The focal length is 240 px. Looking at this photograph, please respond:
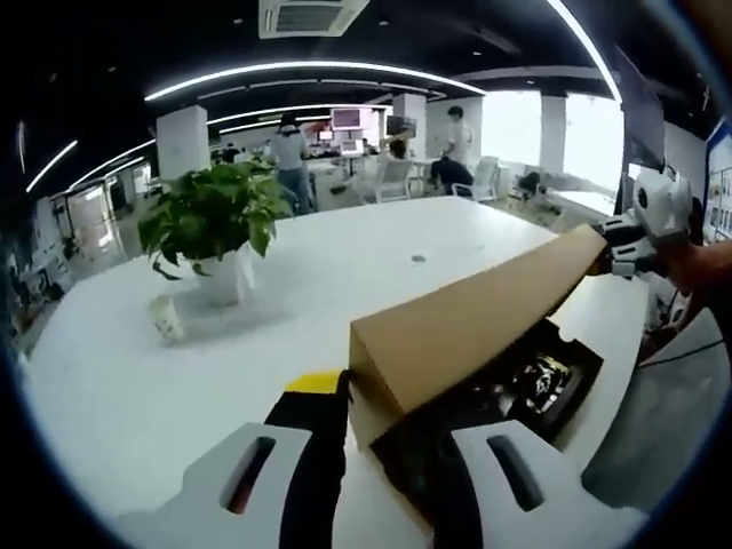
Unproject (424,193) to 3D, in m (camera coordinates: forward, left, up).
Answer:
(4.239, -0.883, 1.304)

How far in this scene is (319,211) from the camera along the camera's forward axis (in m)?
3.225

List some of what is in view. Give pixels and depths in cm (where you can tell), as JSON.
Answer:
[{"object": "lid", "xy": [468, 323]}, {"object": "paper cup", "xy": [167, 318]}, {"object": "white table", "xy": [136, 389]}, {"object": "potted plant", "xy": [219, 223], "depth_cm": 37.1}]

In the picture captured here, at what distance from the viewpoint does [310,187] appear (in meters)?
3.024

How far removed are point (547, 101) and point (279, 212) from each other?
594.7 centimetres

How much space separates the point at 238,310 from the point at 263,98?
6317mm

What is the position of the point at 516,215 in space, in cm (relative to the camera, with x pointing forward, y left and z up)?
(365.2, -242.5, 86.4)

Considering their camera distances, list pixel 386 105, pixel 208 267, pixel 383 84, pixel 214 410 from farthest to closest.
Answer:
pixel 386 105 > pixel 383 84 > pixel 208 267 > pixel 214 410

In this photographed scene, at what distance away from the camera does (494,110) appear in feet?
14.987

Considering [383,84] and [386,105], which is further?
[386,105]

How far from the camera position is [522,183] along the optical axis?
13.680 feet

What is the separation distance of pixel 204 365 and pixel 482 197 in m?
3.347

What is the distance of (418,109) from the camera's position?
5.774m

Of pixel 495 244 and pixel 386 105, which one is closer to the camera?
pixel 495 244

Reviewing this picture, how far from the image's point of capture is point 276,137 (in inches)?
90.34

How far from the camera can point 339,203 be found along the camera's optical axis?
324.5 centimetres

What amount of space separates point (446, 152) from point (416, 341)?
3.884 m

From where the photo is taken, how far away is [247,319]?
0.435 metres
